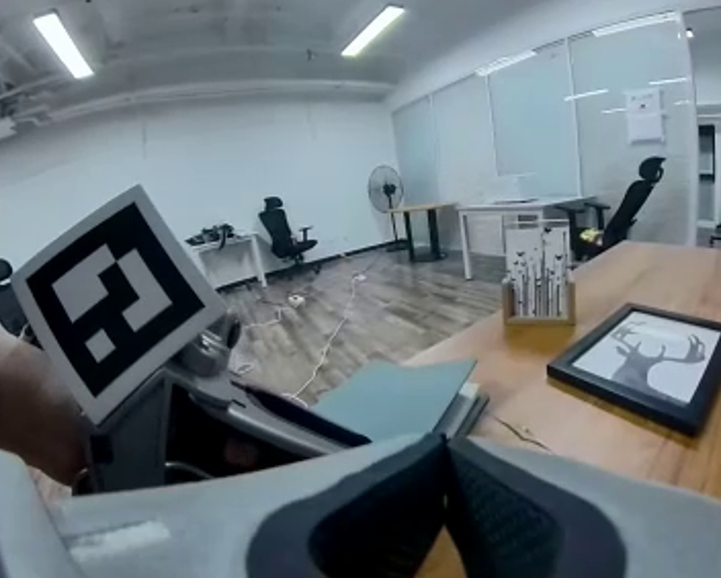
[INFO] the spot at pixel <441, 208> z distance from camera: 436 cm
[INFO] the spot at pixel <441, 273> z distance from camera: 350 cm
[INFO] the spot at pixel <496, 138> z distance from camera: 333 cm
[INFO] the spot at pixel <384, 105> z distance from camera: 517 cm
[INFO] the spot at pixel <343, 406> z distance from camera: 31 cm
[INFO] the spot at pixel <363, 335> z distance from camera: 235 cm
